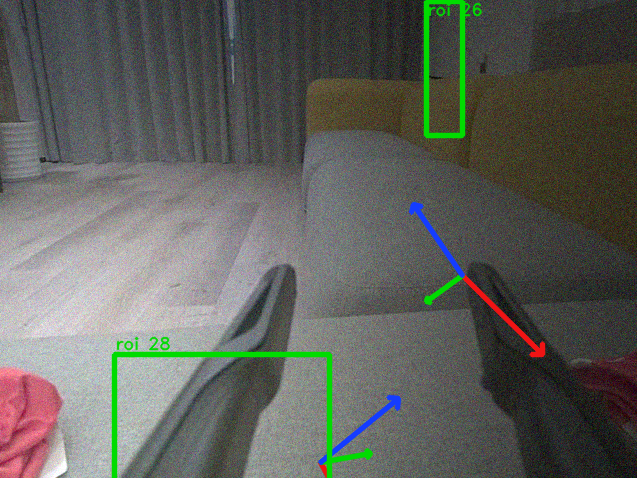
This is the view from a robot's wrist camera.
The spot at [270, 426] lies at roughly 1 ft from the camera.
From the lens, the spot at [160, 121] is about 12 ft away.
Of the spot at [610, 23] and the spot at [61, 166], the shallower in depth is the spot at [610, 23].
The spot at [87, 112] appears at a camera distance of 12 ft.
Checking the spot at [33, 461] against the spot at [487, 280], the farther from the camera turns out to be the spot at [33, 461].
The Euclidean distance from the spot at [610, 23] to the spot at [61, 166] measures 12 ft.
